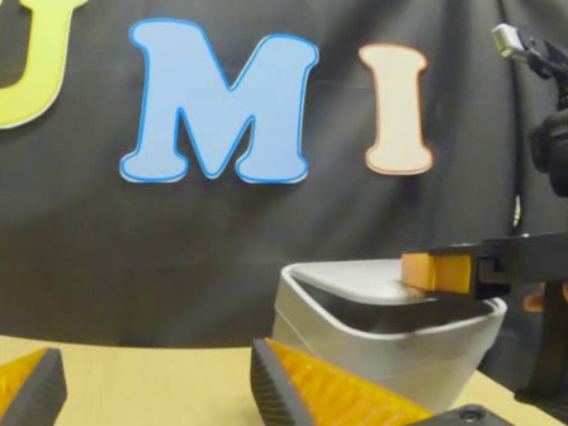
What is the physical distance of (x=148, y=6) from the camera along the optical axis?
692mm

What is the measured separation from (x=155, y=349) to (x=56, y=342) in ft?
0.702

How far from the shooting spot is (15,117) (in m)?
0.619

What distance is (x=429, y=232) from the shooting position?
3.428 ft

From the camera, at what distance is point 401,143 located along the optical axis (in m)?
0.949

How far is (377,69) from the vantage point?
89.6 centimetres

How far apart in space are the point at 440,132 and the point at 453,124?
0.056 m

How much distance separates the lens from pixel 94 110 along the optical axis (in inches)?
26.63

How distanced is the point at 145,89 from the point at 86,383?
646 millimetres

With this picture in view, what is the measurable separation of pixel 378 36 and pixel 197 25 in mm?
461

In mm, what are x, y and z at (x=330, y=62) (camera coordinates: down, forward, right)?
(-371, 858, 122)

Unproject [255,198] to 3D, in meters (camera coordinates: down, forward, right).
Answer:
(-0.033, 0.824, -0.057)

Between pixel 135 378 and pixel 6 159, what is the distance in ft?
1.780

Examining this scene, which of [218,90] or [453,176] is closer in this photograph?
[218,90]

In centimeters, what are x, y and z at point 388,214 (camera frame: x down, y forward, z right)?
(1.0, 97.1, 25.7)

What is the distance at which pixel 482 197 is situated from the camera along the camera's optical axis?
110.1cm

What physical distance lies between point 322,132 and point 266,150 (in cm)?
14.8

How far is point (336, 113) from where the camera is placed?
34.50 inches

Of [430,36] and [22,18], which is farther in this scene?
[430,36]

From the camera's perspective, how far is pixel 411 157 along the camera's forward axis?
0.969 metres

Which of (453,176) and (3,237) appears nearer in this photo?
(3,237)
